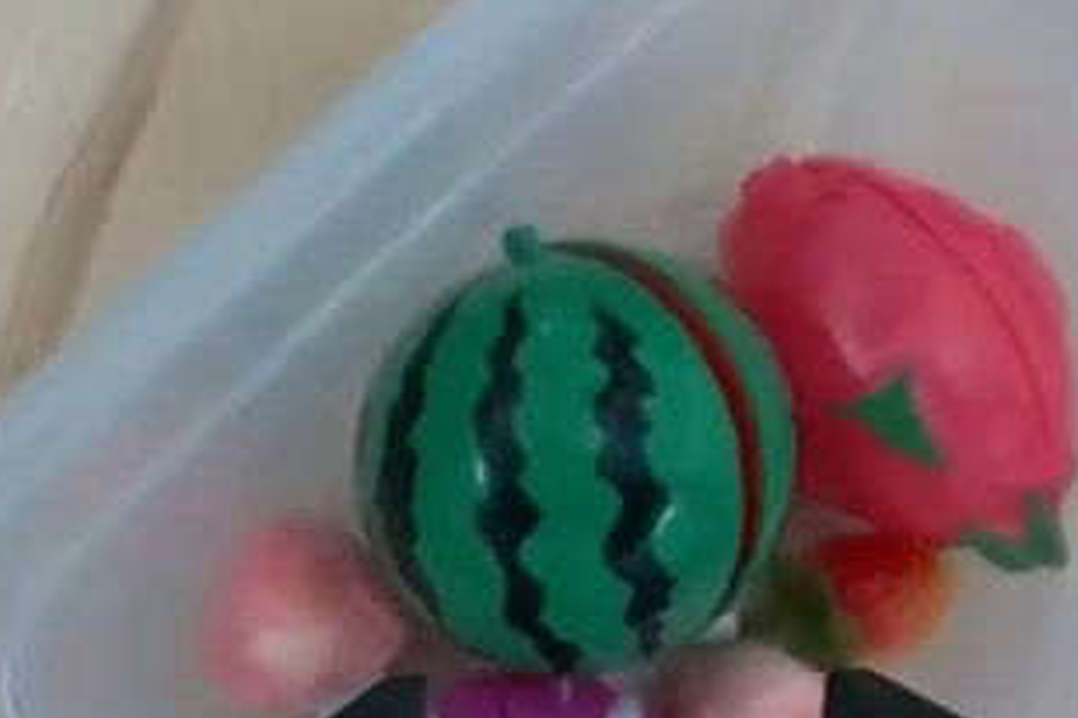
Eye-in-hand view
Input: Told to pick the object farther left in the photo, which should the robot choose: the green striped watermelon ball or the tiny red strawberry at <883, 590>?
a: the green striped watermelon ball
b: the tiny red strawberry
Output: a
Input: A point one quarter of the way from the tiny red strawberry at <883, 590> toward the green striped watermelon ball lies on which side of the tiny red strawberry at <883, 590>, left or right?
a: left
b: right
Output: a
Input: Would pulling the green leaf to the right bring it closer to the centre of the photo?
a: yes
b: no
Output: b
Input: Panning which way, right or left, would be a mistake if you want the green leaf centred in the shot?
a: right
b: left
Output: b
